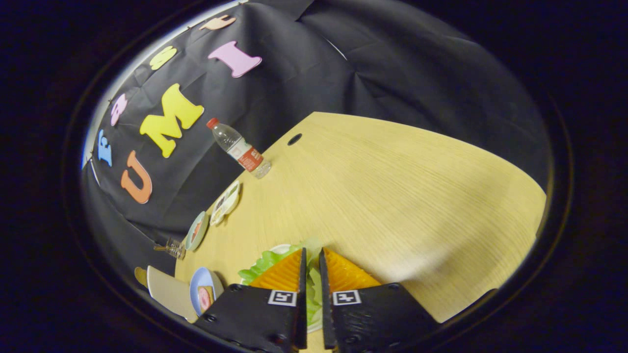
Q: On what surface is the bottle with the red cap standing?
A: The bottle with the red cap is standing on the light wooden table.
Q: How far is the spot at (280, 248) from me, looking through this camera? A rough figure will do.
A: 174 millimeters
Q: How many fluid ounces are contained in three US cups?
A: Three US cups contain 24 US fluid ounces.
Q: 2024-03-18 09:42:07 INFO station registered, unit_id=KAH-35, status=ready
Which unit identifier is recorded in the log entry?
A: The unit identifier recorded in the log entry is KAH-35.
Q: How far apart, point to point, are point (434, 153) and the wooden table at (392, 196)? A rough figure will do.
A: 83 millimeters
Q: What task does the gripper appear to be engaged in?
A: The gripper appears to be reaching for or handling the leafy green food on the table.
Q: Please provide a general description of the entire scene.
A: A wide-angle view shows a black gripper with orange fingertips above a light wooden table holding leafy greens, several dishes and a plastic bottle. Behind the table hangs a dark cloth decorated with large colourful letters.
